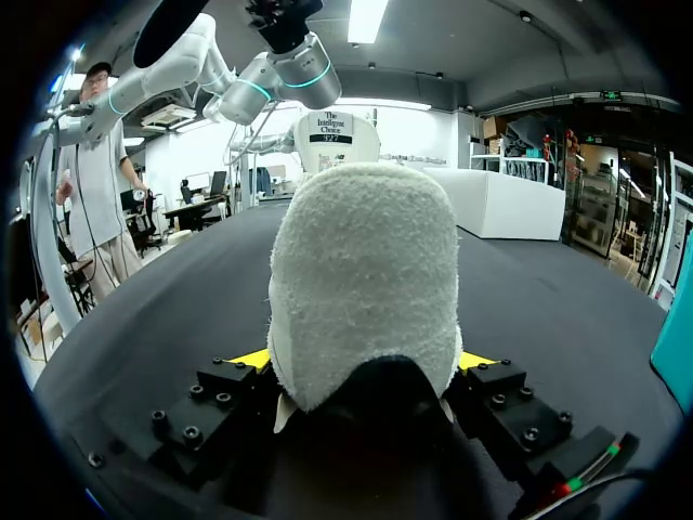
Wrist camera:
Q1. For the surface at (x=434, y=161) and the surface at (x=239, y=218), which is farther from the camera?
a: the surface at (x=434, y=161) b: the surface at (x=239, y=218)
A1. a

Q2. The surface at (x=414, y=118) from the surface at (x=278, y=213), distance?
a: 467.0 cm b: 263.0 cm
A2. a

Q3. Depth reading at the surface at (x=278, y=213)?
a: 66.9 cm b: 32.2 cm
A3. a

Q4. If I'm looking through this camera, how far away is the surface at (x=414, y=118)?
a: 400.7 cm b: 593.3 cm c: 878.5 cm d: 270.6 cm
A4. a

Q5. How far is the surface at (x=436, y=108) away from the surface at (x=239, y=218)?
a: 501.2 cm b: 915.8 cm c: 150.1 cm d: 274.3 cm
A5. a

